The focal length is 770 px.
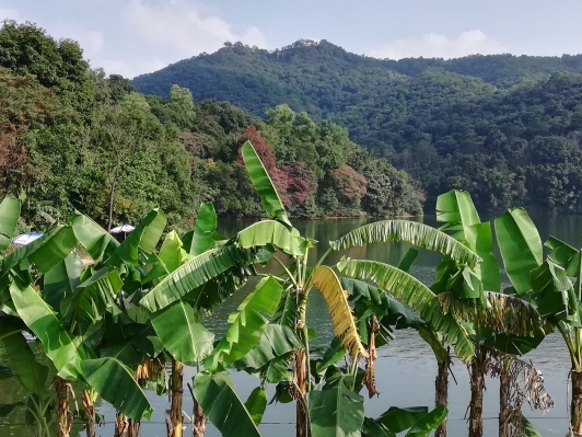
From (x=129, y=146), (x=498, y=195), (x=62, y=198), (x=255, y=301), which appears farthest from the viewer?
(x=498, y=195)

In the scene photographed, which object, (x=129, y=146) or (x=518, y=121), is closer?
(x=129, y=146)

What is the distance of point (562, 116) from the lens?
7286 centimetres

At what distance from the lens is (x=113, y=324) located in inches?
211

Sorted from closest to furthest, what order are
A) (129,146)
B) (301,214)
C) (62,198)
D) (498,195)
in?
1. (62,198)
2. (129,146)
3. (301,214)
4. (498,195)

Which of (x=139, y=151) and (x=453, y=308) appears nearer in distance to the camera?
(x=453, y=308)

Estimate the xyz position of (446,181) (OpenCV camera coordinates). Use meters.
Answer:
(13.75, -3.31, 68.45)

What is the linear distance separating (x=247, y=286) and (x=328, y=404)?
19.0 meters

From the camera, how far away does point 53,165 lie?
27.1 m

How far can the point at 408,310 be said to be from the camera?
6.36 meters

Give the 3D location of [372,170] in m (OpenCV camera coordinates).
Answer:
(6.12, -3.65, 58.17)

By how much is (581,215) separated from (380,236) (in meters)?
65.5

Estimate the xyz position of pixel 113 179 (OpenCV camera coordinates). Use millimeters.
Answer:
(-6272, -1388, 26725)

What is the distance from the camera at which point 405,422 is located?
20.1 feet

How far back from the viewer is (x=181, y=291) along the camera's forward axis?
195 inches

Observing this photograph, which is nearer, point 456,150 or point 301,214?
point 301,214

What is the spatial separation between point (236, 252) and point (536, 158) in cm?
6829

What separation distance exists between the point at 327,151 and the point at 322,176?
2.21 meters

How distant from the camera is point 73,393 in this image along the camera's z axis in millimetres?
5724

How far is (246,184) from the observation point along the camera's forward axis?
46.2m

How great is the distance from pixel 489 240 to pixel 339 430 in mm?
2067

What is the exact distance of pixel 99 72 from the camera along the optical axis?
48.8 meters

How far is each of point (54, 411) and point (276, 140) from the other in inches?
1831
